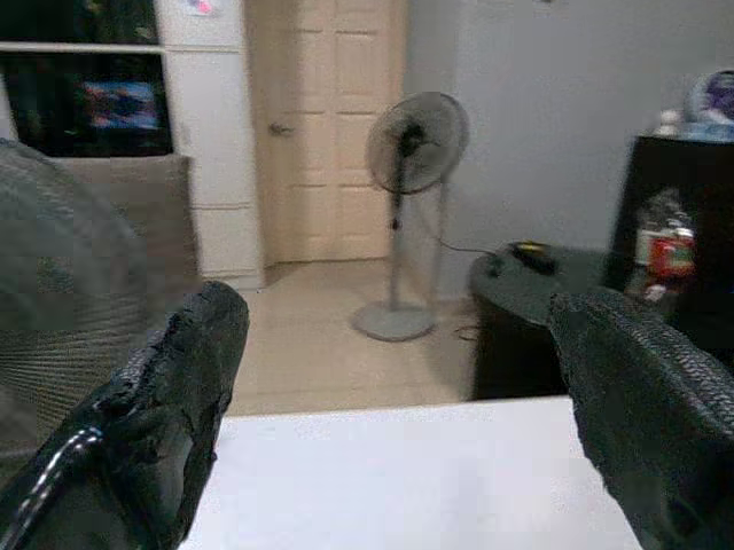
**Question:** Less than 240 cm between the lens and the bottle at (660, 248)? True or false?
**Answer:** True.

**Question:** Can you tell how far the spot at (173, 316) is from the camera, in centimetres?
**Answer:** 7.4 cm.

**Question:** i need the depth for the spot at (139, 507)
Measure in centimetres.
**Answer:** 6.4 cm.

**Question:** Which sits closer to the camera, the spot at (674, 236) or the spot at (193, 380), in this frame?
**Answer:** The spot at (193, 380).

